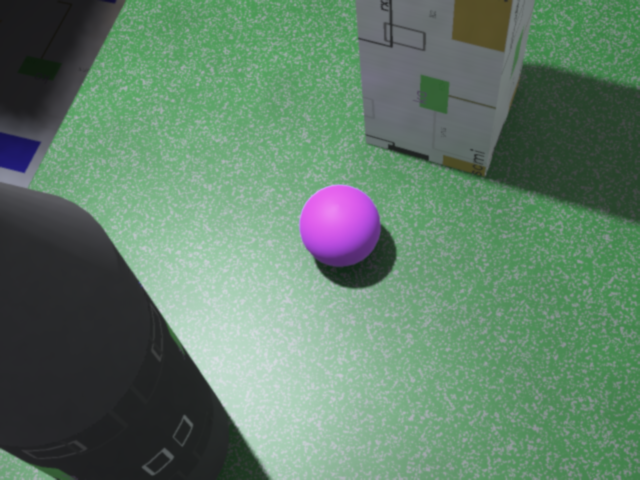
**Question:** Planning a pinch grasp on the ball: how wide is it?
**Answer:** 4.2 cm

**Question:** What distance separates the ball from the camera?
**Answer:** 43.2 cm

